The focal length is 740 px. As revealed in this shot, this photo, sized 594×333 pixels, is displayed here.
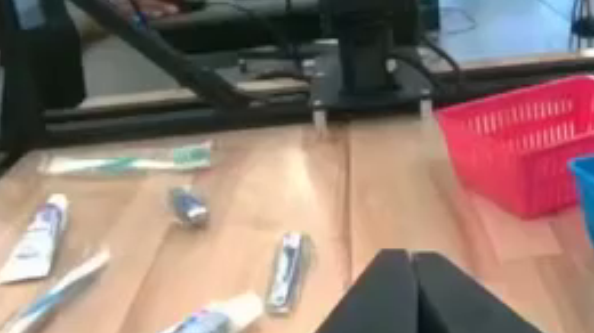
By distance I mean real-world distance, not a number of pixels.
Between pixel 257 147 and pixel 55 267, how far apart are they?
0.788 feet

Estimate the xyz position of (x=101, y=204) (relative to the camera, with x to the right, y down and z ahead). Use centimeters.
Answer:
(-16.0, 3.1, 63.0)

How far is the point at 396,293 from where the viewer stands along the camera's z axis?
0.288ft

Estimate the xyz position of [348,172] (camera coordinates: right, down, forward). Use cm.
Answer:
(4.5, 0.5, 62.5)

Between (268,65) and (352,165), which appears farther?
(268,65)

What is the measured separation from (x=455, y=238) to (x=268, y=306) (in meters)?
0.137

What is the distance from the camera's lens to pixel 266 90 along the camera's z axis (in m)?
0.822

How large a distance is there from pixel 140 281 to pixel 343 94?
329 millimetres

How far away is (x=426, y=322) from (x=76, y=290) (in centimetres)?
44.8

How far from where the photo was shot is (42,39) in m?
0.791

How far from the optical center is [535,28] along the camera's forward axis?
140.19 inches

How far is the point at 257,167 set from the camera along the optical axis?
0.663m

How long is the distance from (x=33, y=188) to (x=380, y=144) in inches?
12.35

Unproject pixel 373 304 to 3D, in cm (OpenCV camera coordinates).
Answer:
(0.9, 1.6, 8.5)

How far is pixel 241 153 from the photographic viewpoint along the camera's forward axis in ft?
2.295

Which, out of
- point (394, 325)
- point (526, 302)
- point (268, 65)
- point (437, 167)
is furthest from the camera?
point (268, 65)

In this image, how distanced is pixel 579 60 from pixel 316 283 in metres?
0.480

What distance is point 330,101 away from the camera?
744mm

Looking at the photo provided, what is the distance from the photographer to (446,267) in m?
0.098

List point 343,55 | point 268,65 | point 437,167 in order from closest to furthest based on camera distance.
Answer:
point 437,167, point 343,55, point 268,65

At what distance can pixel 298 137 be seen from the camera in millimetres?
720

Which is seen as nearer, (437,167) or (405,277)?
(405,277)

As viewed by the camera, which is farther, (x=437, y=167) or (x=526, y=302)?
(x=437, y=167)
